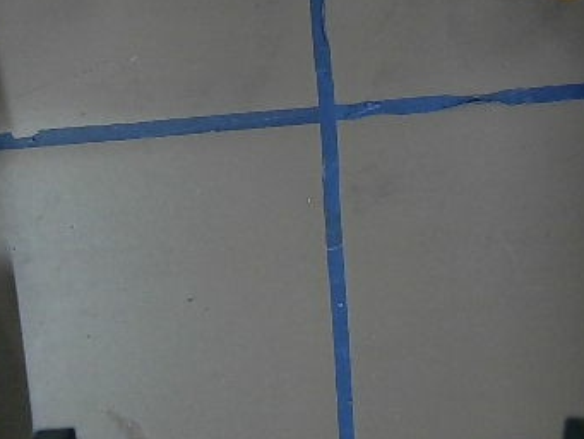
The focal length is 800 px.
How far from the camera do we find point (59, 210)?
482mm

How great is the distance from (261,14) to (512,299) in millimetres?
240

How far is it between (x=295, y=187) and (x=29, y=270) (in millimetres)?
172

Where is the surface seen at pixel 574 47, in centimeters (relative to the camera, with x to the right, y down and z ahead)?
(17.2, -10.5, 48.6)

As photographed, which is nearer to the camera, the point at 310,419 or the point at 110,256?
the point at 110,256

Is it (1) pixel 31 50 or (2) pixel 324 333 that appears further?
(2) pixel 324 333

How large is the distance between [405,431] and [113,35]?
12.31 inches

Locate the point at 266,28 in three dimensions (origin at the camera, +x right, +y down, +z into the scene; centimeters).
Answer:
(-1.5, -11.4, 46.7)

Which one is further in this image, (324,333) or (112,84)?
(324,333)

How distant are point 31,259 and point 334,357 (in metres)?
0.200

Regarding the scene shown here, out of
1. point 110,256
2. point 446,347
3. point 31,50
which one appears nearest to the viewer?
point 31,50

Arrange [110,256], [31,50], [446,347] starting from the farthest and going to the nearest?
[446,347]
[110,256]
[31,50]

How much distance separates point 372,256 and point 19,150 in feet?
0.743

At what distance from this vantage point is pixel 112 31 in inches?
18.11

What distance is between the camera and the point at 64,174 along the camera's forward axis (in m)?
0.477

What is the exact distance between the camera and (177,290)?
1.641ft

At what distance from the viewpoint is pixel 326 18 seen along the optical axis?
46.9cm

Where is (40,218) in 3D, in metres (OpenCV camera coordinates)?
(-0.154, 0.000, 0.482)

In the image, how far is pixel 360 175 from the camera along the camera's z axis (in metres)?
0.493

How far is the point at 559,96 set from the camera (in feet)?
1.616

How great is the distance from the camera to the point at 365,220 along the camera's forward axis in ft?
1.641

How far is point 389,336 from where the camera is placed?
0.519 metres

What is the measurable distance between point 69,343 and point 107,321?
0.028 metres
